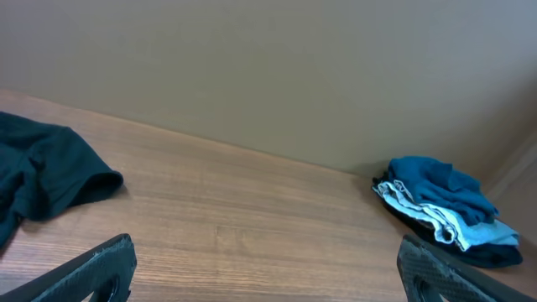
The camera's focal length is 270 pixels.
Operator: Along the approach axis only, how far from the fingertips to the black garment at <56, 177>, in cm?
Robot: Looks like 23.1 cm.
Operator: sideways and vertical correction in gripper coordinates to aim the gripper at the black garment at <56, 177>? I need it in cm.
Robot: Go 27.9 cm to the left and 11.4 cm down.
